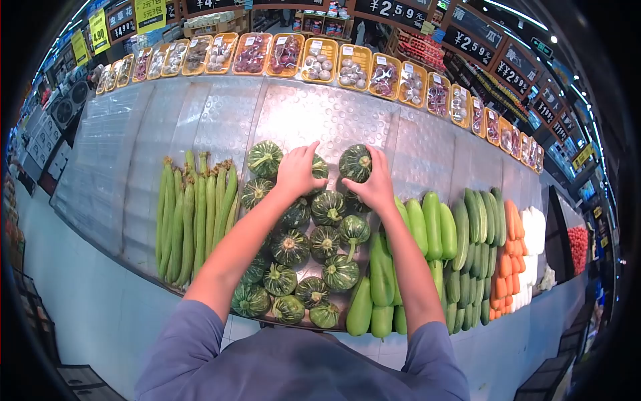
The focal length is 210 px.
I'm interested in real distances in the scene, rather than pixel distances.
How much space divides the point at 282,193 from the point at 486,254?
825mm

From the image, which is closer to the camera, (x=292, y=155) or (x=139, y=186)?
(x=292, y=155)

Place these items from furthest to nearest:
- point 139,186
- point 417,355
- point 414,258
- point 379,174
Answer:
1. point 139,186
2. point 379,174
3. point 414,258
4. point 417,355

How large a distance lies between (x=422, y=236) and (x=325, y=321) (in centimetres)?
40.0

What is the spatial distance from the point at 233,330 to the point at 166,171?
1277mm

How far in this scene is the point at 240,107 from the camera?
2.005ft

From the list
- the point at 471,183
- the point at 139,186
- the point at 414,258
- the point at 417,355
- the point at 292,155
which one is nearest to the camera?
the point at 417,355

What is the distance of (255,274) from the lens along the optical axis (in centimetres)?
53.6

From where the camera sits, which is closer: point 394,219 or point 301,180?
point 394,219

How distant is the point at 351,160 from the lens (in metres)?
0.495

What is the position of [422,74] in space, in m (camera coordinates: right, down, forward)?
(0.394, -0.477, 0.607)

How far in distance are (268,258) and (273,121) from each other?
0.425 m

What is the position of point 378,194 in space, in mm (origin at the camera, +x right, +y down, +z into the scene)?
(135, -13, 461)

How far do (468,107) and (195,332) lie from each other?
108.3cm

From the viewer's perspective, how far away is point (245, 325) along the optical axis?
4.198 feet

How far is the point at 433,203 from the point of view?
62.8 cm

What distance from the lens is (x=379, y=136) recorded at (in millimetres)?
649

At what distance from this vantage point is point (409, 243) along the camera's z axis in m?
0.417

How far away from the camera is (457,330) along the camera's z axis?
22.21 inches

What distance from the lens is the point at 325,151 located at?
0.635m

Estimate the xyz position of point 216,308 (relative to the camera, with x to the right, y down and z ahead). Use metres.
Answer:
(-0.172, 0.181, 0.278)

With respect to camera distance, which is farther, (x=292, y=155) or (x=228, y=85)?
(x=228, y=85)

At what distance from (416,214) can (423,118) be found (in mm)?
364
